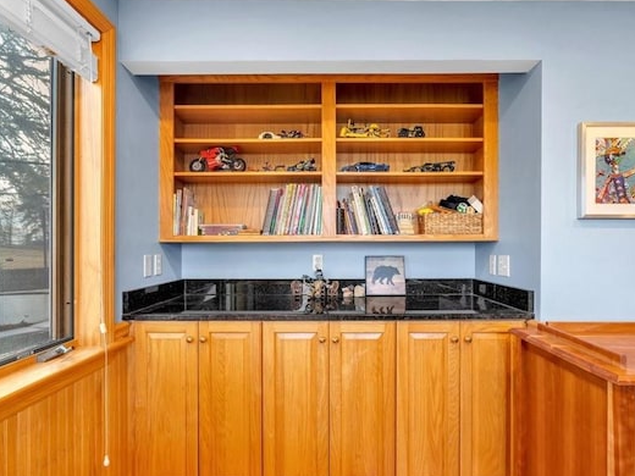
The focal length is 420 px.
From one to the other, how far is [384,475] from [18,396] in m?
1.50

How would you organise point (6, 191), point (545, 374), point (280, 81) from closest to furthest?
1. point (6, 191)
2. point (545, 374)
3. point (280, 81)

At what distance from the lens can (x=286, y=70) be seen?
6.66 ft

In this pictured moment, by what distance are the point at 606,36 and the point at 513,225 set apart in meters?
0.93

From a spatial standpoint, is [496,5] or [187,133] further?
[187,133]

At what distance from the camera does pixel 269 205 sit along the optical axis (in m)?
2.42

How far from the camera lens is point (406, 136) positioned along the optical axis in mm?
2379

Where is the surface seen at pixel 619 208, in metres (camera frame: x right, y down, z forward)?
(1.31, -0.13, 1.81)

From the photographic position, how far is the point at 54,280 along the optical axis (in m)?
1.66

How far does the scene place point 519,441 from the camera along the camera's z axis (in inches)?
73.3

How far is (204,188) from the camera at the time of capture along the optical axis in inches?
102

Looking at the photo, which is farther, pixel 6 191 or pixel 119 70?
pixel 119 70

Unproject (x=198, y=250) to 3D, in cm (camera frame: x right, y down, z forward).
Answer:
(-73, 8, 259)

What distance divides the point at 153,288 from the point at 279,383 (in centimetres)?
84

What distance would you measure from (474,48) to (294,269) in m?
1.51

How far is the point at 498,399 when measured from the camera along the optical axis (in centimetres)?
192

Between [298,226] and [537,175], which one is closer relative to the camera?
[537,175]

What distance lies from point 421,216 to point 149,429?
1745mm

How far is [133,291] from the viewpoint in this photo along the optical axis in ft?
6.61

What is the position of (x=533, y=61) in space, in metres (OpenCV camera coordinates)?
(0.98, -0.80, 1.91)

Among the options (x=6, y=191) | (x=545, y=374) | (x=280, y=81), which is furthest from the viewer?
(x=280, y=81)

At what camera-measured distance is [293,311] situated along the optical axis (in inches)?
78.7

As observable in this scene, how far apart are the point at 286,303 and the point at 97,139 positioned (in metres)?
1.19
